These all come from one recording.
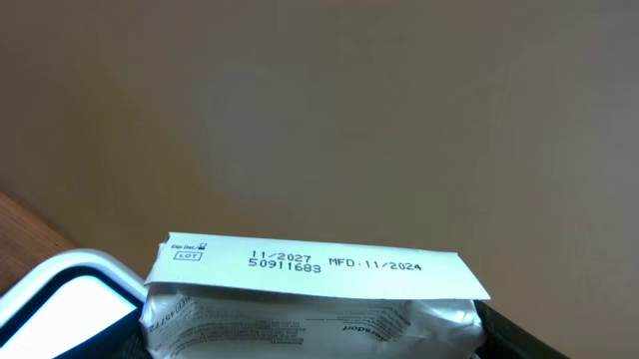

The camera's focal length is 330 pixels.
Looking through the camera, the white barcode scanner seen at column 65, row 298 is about 15.4 centimetres away.
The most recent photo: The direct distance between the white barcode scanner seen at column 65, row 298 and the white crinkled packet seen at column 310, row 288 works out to 15.0 centimetres.
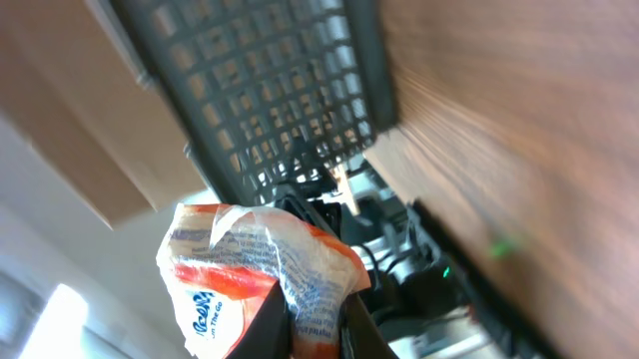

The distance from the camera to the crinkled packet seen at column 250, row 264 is 9.5 centimetres.
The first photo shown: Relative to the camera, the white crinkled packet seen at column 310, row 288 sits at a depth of 7.0 centimetres.
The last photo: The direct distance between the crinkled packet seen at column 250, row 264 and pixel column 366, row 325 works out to 4.2 centimetres.
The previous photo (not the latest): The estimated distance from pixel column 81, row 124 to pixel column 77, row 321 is 11.9 centimetres.
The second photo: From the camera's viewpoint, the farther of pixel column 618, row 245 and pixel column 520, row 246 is pixel column 520, row 246.
